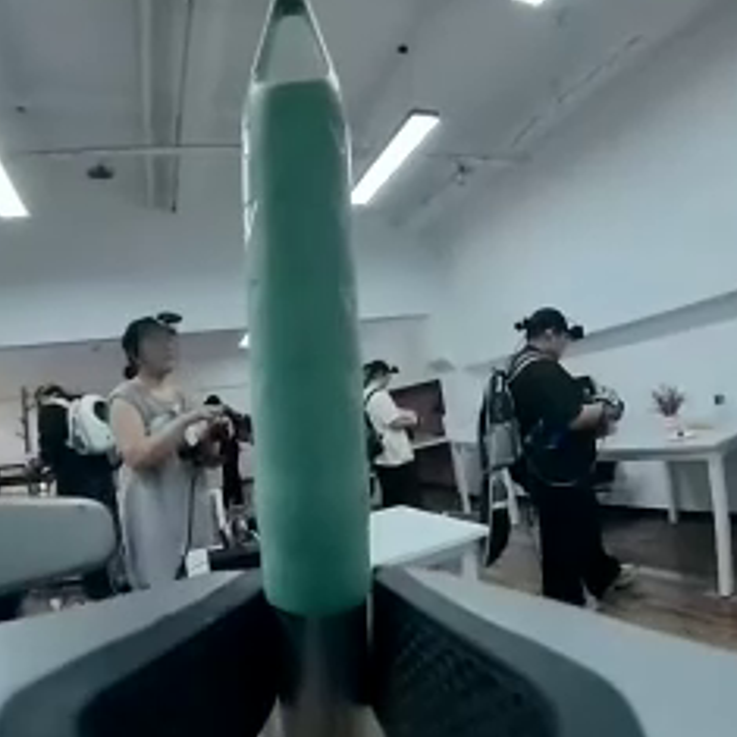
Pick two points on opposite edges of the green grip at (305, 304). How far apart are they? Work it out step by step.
Physical size: about 2.2 cm
Edges: (250, 307), (356, 303)
Apparent size = sqrt((356 - 250)^2 + (307 - 303)^2) = 106 px
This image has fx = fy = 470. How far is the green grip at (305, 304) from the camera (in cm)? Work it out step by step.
Depth = focal length * physical size / apparent size = 470 * 2.2 / 106 = 9.8 cm
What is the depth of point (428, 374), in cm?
570.1
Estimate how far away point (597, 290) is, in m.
3.318
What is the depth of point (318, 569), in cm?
9.2
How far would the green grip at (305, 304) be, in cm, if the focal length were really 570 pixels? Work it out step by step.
Depth = focal length * physical size / apparent size = 570 * 2.2 / 106 = 11.8 cm
